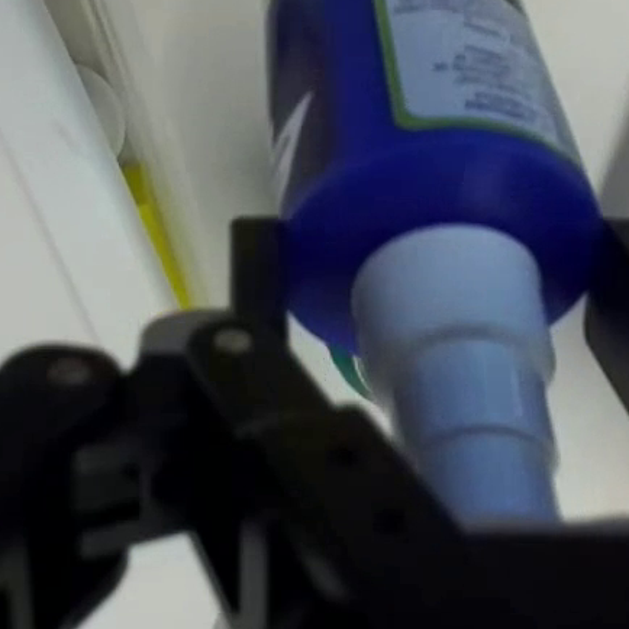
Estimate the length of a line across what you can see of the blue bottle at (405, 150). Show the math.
Real size ≈ 4.7 cm
Opposite edges: (272, 166), (569, 132)
Size in pixels = √((569 − 272)² + (166 − 132)²) = 299 px
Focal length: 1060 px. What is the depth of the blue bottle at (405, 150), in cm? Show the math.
Depth = focal length × real size / size in pixels = 1060 × 4.7 / 299 = 16.7 cm
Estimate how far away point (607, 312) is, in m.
0.158
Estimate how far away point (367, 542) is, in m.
0.085
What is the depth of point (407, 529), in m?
0.087
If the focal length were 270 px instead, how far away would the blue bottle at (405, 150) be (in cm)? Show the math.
Depth = focal length × real size / size in pixels = 270 × 4.7 / 299 = 4.2 cm
